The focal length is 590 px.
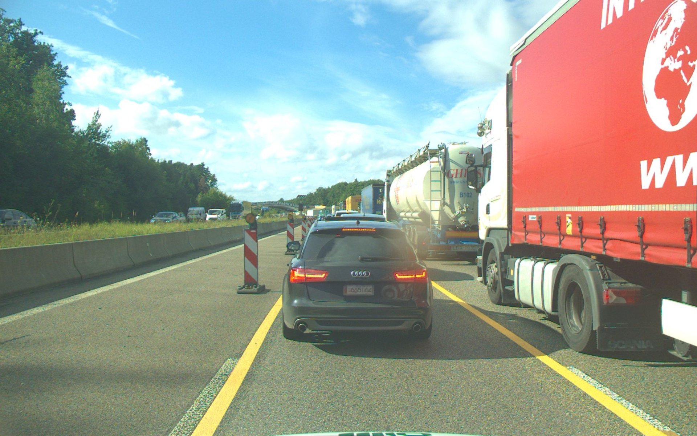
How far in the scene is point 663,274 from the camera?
6.35 metres

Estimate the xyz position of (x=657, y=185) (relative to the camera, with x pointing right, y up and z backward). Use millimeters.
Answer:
(2644, 244, -5115)

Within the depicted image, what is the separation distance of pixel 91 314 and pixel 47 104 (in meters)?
55.7

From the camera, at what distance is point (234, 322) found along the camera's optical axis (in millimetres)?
8407

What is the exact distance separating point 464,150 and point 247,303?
1078 cm

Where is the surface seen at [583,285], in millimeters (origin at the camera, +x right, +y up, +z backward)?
(2676, -792, -6854)

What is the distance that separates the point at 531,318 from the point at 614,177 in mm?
3572

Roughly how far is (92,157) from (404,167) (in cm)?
5772

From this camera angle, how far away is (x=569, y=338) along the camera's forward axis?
745cm

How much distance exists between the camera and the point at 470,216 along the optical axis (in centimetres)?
1858

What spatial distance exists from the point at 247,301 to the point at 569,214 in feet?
19.1

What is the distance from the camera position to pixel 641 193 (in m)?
5.38

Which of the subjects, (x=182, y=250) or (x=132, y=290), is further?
(x=182, y=250)

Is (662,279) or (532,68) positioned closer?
(662,279)

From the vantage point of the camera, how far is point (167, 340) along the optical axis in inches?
283

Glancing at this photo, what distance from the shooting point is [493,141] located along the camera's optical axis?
1089cm

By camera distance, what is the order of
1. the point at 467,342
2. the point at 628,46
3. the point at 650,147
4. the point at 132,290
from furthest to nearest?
the point at 132,290
the point at 467,342
the point at 628,46
the point at 650,147

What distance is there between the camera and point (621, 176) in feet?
18.8

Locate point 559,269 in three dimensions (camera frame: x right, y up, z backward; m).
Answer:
(2.63, -0.67, -7.50)

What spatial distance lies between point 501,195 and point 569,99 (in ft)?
10.4

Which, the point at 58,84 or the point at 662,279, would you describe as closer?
the point at 662,279

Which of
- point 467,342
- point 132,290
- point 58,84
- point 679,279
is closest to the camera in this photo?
point 679,279

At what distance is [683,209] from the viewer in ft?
15.7
